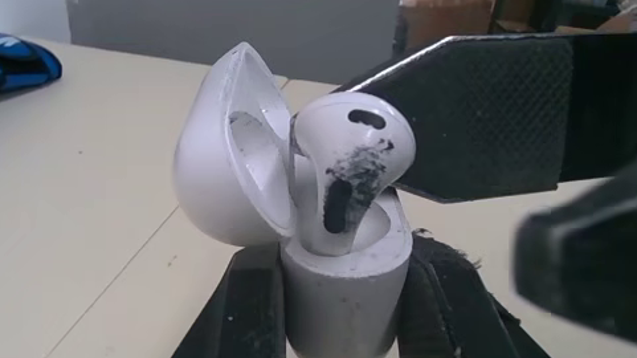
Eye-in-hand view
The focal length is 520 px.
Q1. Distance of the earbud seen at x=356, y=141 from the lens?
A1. 7.0cm.

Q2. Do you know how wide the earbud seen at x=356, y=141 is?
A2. 1.7cm.

